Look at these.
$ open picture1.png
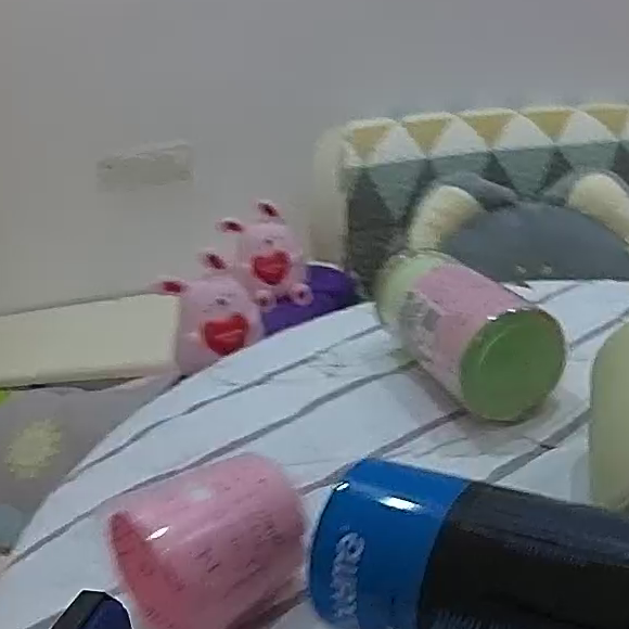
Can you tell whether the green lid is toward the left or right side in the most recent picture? Right.
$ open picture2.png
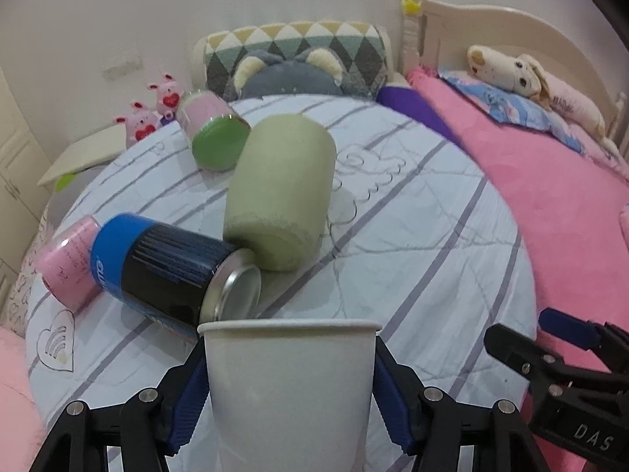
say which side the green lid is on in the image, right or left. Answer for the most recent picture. Left.
